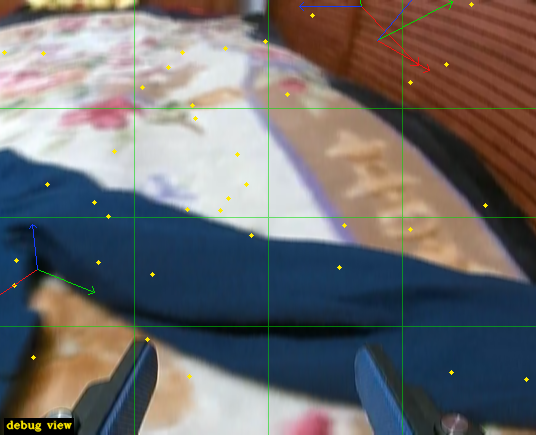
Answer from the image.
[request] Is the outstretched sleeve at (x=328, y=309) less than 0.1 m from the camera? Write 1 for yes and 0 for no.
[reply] 0
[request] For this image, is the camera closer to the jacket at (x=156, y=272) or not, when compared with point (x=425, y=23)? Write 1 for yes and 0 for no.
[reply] 1
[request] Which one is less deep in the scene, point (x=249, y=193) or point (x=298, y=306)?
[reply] That's point (x=298, y=306).
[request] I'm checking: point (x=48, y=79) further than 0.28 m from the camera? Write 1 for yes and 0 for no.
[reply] 1
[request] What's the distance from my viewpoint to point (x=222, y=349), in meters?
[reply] That's 0.234 m.
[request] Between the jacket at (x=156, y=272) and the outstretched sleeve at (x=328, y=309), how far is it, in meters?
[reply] Close to 0.119 m.
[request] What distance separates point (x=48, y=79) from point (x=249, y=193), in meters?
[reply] About 0.636 m, straight-line.
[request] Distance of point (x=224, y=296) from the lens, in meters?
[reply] It's 0.245 m away.
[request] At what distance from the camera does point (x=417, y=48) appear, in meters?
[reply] Somewhere near 0.617 m.
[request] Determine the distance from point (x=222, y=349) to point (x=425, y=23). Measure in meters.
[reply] approx 0.645 m
